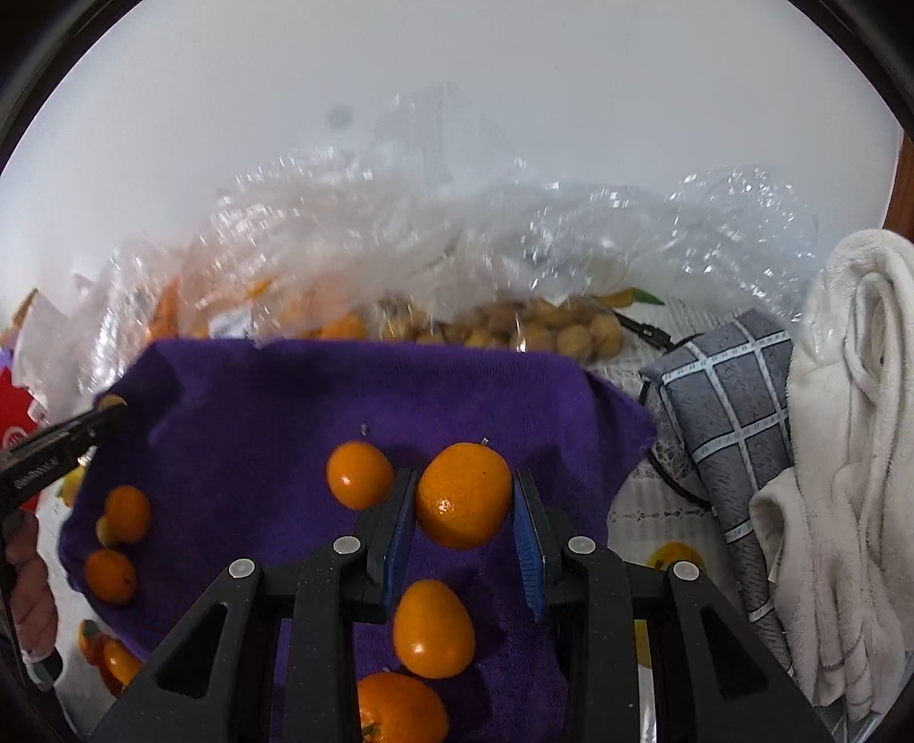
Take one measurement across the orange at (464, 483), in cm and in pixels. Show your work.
Actual span ≈ 3.4 cm
Edge pixels: (460, 550), (467, 443)
Span in the image = √((467 − 460)² + (550 − 443)²) = 107 px
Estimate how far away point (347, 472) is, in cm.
14.8
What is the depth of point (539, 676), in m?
0.098
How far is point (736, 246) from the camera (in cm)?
11.0
